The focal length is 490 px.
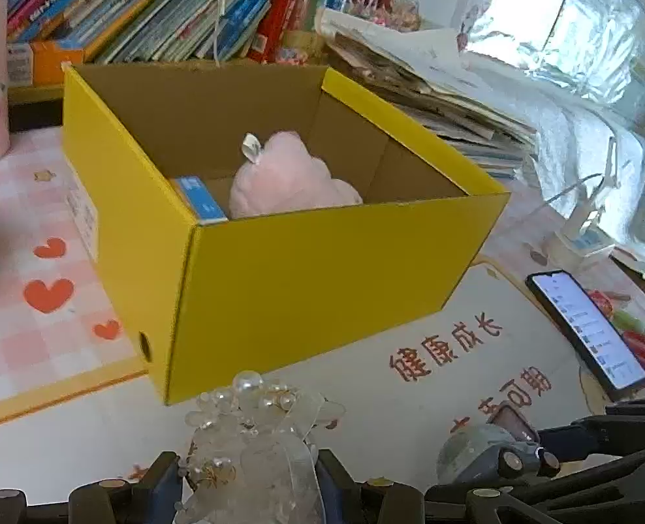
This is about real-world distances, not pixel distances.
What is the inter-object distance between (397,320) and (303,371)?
9.0cm

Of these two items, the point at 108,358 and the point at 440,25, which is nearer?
the point at 108,358

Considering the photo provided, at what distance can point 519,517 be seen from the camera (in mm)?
81

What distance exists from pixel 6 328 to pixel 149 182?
143 millimetres

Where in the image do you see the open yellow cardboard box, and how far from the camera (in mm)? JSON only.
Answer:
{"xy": [333, 279], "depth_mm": 263}

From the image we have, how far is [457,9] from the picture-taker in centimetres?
74.9

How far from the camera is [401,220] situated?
26.3cm

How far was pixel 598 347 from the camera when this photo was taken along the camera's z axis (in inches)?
17.02

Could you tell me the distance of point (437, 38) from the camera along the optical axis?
0.760 m

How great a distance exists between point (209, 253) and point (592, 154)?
1.767 m

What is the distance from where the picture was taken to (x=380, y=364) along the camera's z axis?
328 mm

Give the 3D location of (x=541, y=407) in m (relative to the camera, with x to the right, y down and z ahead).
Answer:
(0.178, 0.107, 0.350)

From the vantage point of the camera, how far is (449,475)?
0.202 m

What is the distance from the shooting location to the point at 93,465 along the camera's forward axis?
20.5 cm

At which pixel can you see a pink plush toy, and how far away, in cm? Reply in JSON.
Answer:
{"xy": [290, 184], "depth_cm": 34.2}

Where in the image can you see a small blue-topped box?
(198, 197)

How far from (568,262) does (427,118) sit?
0.253 m

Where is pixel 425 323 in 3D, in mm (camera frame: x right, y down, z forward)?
(82, 46, 380)

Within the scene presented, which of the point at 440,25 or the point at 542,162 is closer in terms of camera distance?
the point at 440,25

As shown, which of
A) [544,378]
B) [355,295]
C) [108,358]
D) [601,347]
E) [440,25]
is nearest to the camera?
[108,358]
